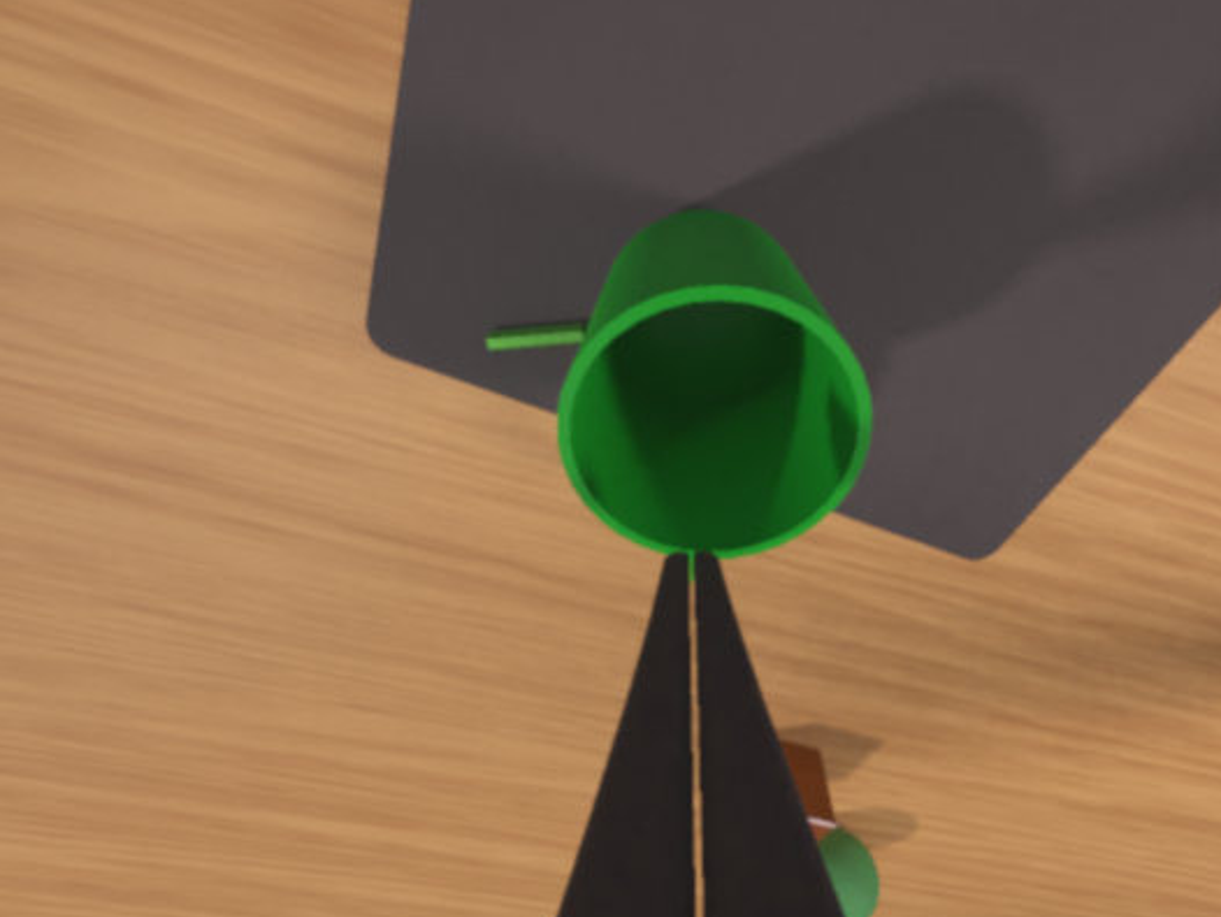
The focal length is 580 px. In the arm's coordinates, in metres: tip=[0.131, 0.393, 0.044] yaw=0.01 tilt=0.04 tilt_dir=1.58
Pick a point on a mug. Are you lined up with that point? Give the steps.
Mug: at (711, 395)
Going straight down, the gripper lands at: (686, 367)
Gap right in the image ≈ 0.010 m
Gap up in the image ≈ -0.013 m
Image right, in the arm's axes = (cos(yaw), sin(yaw)) = (cos(0.01), sin(0.01)) = (1.000, 0.010)
Image up, in the arm's axes = (-sin(yaw), cos(yaw)) = (-0.010, 1.000)
Move = gap right · image right + gap up · image up = 0.010 · (1.000, 0.010) + (-0.013) · (-0.010, 1.000) = (0.010, -0.013) m
Goal = tip + move = (0.131, 0.393) + (0.010, -0.013) = (0.141, 0.380) m
Distance to move = √(0.010² + (-0.013)²) = 0.016 m
Lined up (within 0.02 m)? 0.016 < 0.02, so yes
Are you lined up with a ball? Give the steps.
Ball: at (853, 874)
Going straight down, the gripper lands at: (686, 367)
Gap right in the image ≈ 0.099 m
Gap up in the image ≈ -0.340 m
Image right, in the arm's axes = (cos(yaw), sin(yaw)) = (cos(0.01), sin(0.01)) = (1.000, 0.010)
Image up, in the arm's axes = (-sin(yaw), cos(yaw)) = (-0.010, 1.000)
Move = gap right · image right + gap up · image up = 0.099 · (1.000, 0.010) + (-0.340) · (-0.010, 1.000) = (0.102, -0.339) m
Goal = tip + move = (0.131, 0.393) + (0.102, -0.339) = (0.233, 0.054) m
Distance to move = √(0.102² + (-0.339)²) = 0.354 m
Lined up (within 0.02 m)? 0.354 ≥ 0.02, so no
